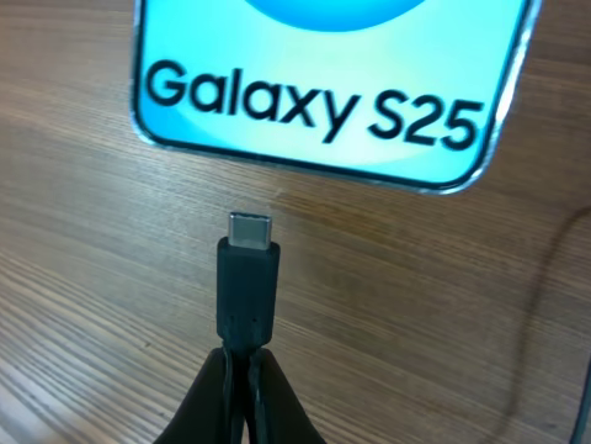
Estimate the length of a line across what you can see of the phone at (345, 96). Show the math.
Real span ≈ 7.3 cm
Edges: (132, 96), (511, 96)
Span in pixels = 511 − 132 = 379 px
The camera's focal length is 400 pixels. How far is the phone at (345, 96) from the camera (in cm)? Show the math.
Depth = focal length × real span / span in pixels = 400 × 7.3 / 379 = 7.7 cm
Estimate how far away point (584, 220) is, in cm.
25.2
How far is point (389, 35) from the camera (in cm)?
7.3
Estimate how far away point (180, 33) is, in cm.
7.9
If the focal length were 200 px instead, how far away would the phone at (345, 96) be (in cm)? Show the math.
Depth = focal length × real span / span in pixels = 200 × 7.3 / 379 = 3.9 cm
